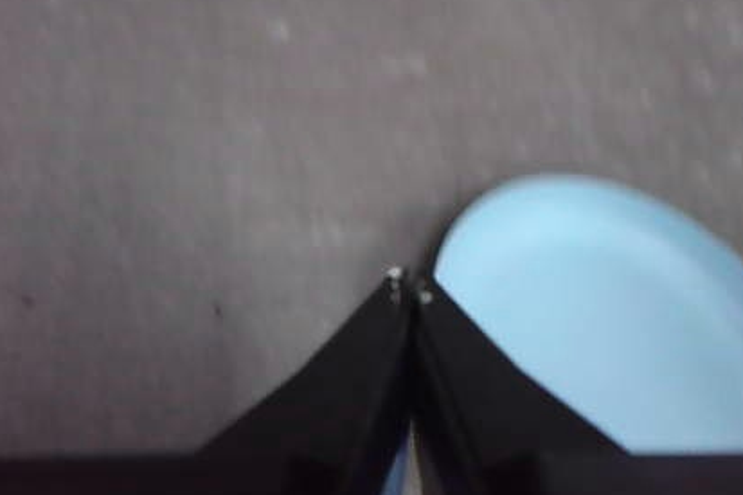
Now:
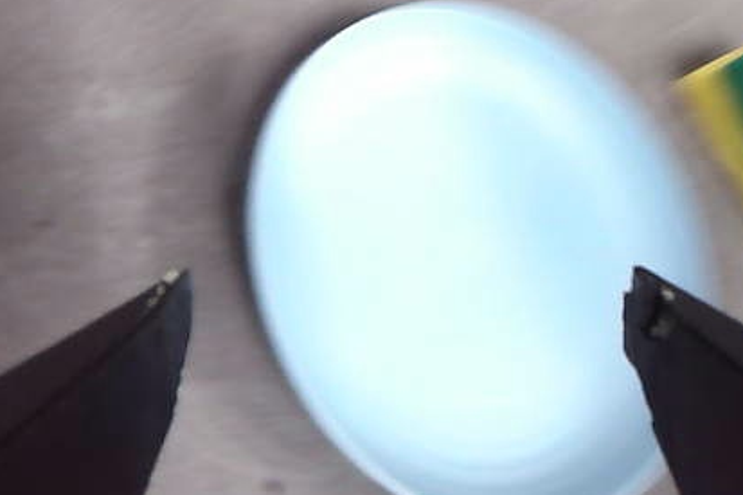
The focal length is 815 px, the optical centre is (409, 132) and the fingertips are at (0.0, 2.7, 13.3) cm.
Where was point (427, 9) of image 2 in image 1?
[567, 183]
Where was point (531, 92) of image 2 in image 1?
[657, 255]
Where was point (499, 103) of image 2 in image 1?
[628, 259]
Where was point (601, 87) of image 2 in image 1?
[722, 251]
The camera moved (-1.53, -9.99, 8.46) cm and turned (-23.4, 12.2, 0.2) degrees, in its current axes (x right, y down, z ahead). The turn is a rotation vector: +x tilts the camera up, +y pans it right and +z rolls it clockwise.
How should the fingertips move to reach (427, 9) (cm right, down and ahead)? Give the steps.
In image 1: (567, 183)
Lens distortion: small
Corrected for the turn = (567, 183) rotated by (23.4, -12.2, -0.2) degrees = (393, -161)
Shift in y = -161 - 9 = -170 px
Pixels from centre = -161 - 132 = -293 px
Depth = (focal length * move down - pixels from centre * move ahead) / shift = (815 * (-9.99) - (-293) * 8.46) / (-170) = (-8141.85 - (-2478.78)) / (-170) = -5663.07 / (-170) = 33.3 cm
Right of the camera = (x - centre x) * depth / focal length = (427 - 409) * 33.3 / 815 = 0.7 cm
Down from the camera = (y - centre y) * depth / focal length = (9 - 132) * 33.3 / 815 = -5.0 cm
From the fingertips = (right, down, depth) - fingertips = (0.7, -5.0, 33.3) - (0.0, 2.7, 13.3) = (0.7, -7.7, 20.0) cm
Is that point where the fingertips would close? no
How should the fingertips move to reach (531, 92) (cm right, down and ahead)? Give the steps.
In image 1: (657, 255)
Lens distortion: small
Corrected for the turn = (657, 255) rotated by (23.4, -12.2, -0.2) degrees = (477, -84)
Shift in y = -84 - 92 = -176 px
Pixels from centre = -84 - 132 = -216 px
Depth = (focal length * move down - pixels from centre * move ahead) / shift = (815 * (-9.99) - (-216) * 8.46) / (-176) = (-8141.85 - (-1827.36)) / (-176) = -6314.49 / (-176) = 35.9 cm
Right of the camera = (x - centre x) * depth / focal length = (531 - 409) * 35.9 / 815 = 5.4 cm
Down from the camera = (y - centre y) * depth / focal length = (92 - 132) * 35.9 / 815 = -1.8 cm
From the fingertips = (right, down, depth) - fingertips = (5.4, -1.8, 35.9) - (0.0, 2.7, 13.3) = (5.4, -4.5, 22.6) cm
Is that point where the fingertips would close? no
